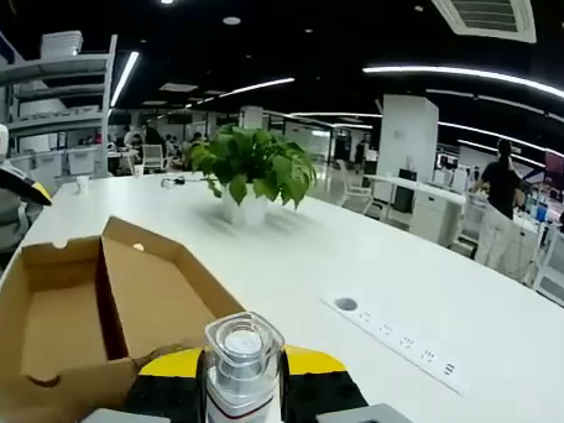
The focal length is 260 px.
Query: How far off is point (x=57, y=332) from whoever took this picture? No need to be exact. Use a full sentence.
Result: The camera sees point (x=57, y=332) at a depth of 22 cm.
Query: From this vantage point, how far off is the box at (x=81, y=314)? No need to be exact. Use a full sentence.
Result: In this image, the depth of the box at (x=81, y=314) is roughly 27 cm.
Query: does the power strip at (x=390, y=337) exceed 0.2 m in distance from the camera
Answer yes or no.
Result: Yes.
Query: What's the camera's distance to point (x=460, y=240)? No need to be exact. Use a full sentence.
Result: From the lens, point (x=460, y=240) is about 241 cm away.
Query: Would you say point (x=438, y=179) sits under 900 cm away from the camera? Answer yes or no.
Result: Yes.
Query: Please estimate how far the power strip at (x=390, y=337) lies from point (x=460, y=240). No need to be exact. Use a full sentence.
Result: The straight-line distance between the power strip at (x=390, y=337) and point (x=460, y=240) is 278 cm.
